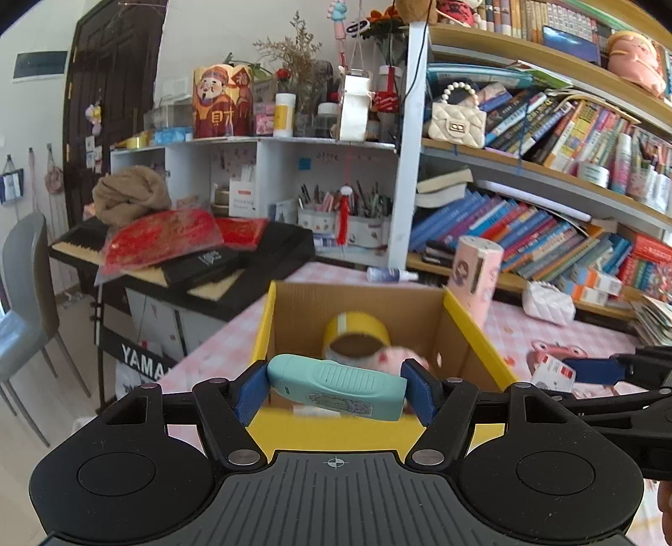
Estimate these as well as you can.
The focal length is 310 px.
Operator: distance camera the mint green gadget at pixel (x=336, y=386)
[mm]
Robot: 123
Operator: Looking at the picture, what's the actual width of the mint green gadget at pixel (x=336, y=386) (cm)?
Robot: 2.0
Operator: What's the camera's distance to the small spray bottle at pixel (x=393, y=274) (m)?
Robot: 0.685
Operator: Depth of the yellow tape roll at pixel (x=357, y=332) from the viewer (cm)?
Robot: 37.2
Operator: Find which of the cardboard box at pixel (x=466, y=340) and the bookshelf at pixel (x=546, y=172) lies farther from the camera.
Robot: bookshelf
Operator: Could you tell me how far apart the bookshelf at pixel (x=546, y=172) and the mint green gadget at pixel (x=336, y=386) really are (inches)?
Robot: 26.9
